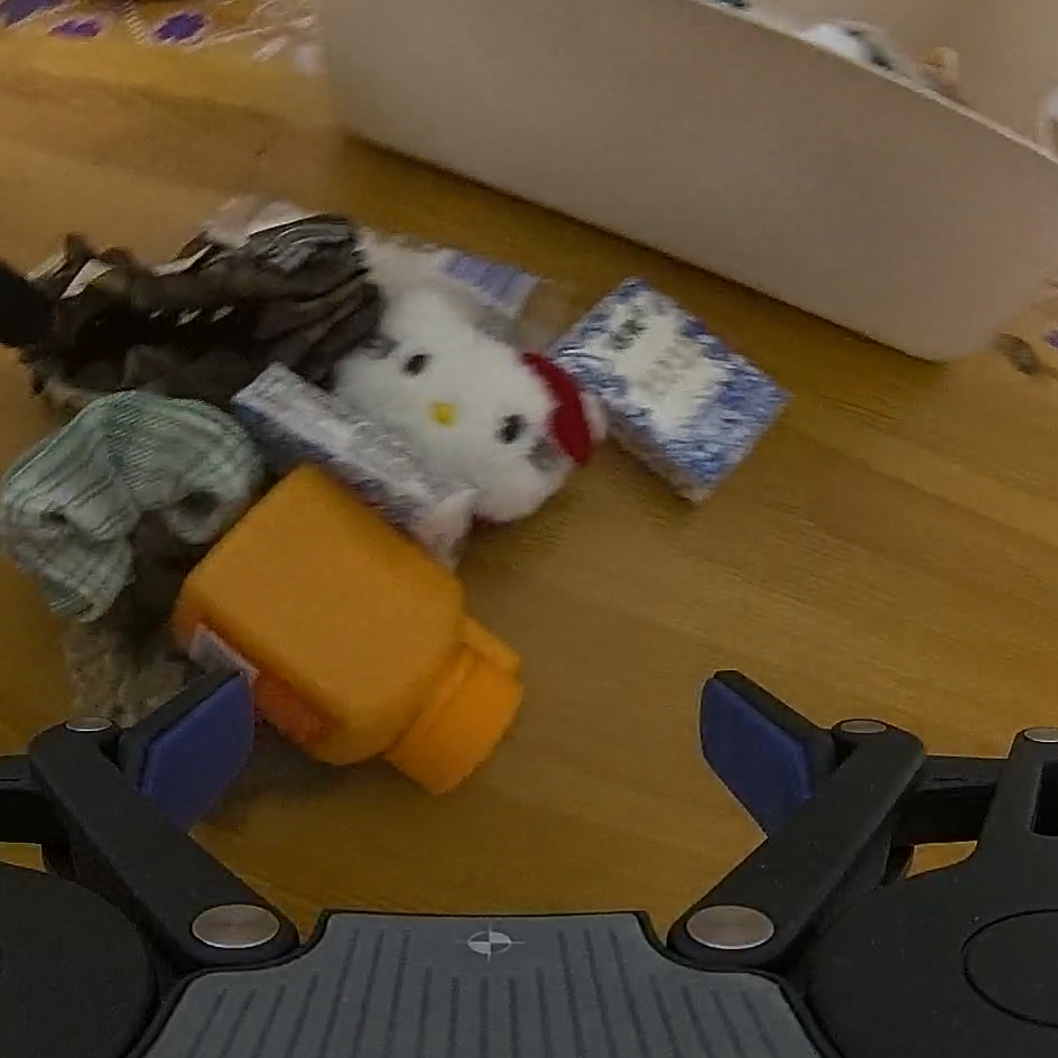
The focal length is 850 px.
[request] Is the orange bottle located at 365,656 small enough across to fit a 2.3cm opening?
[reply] no
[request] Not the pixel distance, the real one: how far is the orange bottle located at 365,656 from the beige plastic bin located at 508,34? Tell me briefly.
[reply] Estimated: 19.0cm.
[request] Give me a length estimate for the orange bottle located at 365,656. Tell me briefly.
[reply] It measures roughly 8.6cm.
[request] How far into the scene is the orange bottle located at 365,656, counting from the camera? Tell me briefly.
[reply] That's 19.5cm.
